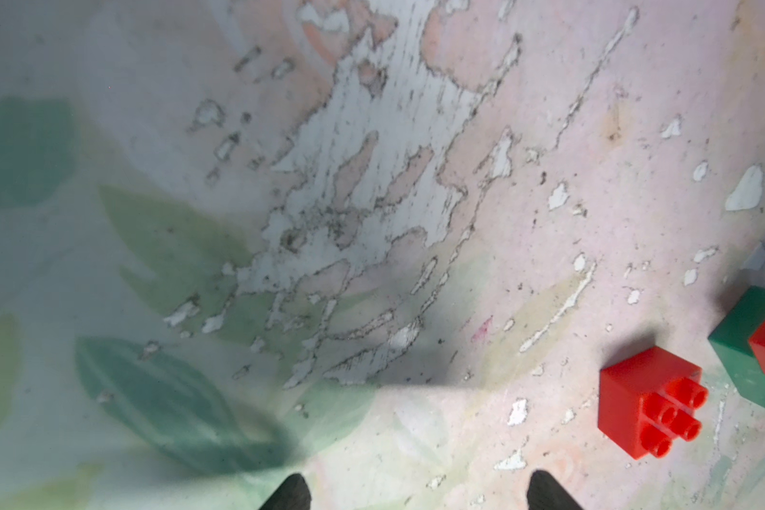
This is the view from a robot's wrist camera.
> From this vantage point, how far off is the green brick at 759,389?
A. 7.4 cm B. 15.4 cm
B
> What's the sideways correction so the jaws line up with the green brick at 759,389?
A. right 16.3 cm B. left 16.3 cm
A
